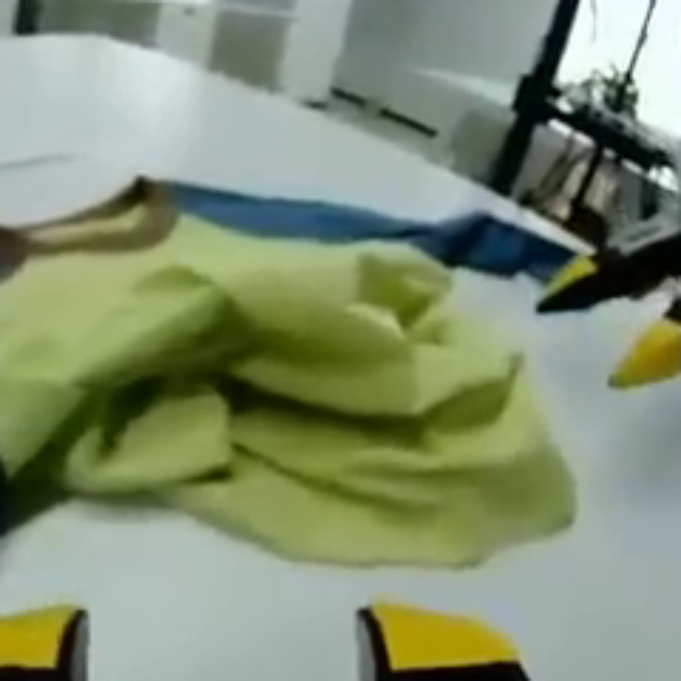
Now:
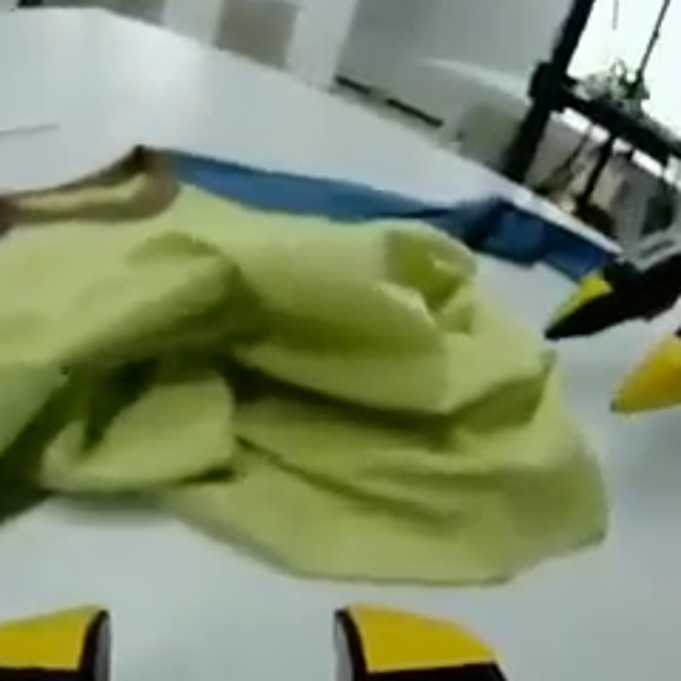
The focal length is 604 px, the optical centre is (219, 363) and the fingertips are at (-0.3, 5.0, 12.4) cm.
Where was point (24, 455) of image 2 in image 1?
[50, 458]
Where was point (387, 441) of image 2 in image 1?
[365, 442]
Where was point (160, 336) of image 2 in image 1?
[163, 356]
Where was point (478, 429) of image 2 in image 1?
[448, 429]
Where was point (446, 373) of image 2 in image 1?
[417, 380]
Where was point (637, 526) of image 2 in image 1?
[607, 509]
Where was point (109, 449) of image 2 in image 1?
[123, 454]
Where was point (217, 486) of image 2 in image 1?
[217, 485]
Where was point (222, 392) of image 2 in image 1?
[218, 405]
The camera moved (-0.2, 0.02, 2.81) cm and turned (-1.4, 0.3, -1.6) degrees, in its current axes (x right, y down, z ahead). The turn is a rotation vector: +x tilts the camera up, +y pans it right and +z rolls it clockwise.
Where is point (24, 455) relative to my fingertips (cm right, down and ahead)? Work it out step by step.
In image 1: (50, 458)
Lens distortion: too large to triangulate
Depth ~ 16.5 cm
Right of the camera ~ -5.6 cm
Down from the camera ~ 2.6 cm
From the fingertips = (right, down, depth) - fingertips = (-5.6, 2.6, 16.5) - (-0.3, 5.0, 12.4) = (-5.3, -2.4, 4.1) cm
Between the fingers? no
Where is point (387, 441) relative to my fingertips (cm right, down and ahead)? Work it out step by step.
In image 1: (365, 442)
Lens distortion: small
Corrected for the turn = (365, 442) rotated by (1.4, -0.3, 1.6) degrees = (359, 431)
Parallax in x = 359 - 387 = -28 px
Pixels from centre = 359 - 219 = 140 px
Depth = (focal length * move right - pixels from centre * move ahead) / parallax = (604 * (-0.2) - 140 * 2.81) / (-28) = (-120.8 - 393.4) / (-28) = -514.2 / (-28) = 18.4 cm
Right of the camera ~ 5.3 cm
Down from the camera ~ 2.5 cm
From the fingertips = (right, down, depth) - fingertips = (5.3, 2.5, 18.4) - (-0.3, 5.0, 12.4) = (5.6, -2.5, 6.0) cm
Between the fingers? no
